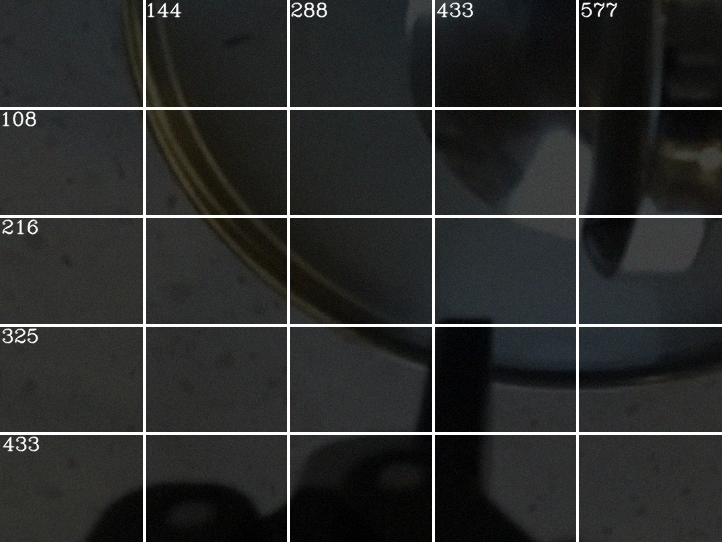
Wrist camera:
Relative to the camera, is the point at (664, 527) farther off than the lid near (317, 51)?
yes
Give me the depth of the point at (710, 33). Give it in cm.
16.2 centimetres
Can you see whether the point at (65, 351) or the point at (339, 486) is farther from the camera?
the point at (65, 351)
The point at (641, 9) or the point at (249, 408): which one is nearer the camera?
the point at (641, 9)
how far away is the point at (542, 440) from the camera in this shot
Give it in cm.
29.2 centimetres
